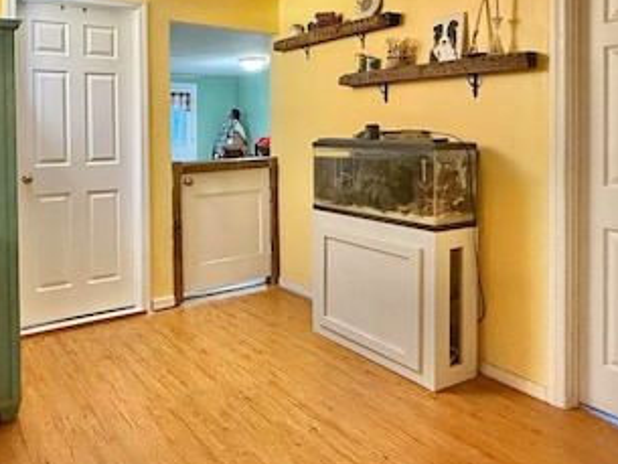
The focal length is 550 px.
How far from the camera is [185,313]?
3.48 m

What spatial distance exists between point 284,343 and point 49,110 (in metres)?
1.86

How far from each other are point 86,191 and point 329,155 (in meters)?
1.46

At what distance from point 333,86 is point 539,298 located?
66.9 inches

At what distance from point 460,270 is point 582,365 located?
1.91 feet

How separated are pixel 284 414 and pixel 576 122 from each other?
5.50 feet

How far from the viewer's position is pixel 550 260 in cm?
248

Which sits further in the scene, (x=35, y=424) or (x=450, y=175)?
(x=450, y=175)

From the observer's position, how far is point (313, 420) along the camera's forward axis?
2316mm

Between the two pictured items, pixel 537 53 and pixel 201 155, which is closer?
pixel 537 53

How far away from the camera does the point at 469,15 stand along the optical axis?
8.52ft

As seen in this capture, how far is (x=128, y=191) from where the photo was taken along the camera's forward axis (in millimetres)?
3304

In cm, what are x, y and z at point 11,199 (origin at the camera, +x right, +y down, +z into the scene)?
(-115, -12, 198)

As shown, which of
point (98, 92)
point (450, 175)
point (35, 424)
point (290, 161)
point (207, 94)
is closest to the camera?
point (35, 424)

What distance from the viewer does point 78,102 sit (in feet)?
9.90

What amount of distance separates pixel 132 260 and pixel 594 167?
2.53 metres

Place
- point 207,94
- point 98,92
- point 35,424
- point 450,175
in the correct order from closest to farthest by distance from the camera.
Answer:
point 35,424 < point 450,175 < point 98,92 < point 207,94

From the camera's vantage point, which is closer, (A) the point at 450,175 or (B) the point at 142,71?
(A) the point at 450,175

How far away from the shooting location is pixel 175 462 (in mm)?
1976

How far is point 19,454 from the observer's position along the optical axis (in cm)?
195

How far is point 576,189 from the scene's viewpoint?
2399mm

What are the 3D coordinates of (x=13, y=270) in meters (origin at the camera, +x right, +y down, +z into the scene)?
(-1.16, 0.15, 2.04)

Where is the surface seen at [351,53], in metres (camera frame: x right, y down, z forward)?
(0.25, -1.10, 3.27)
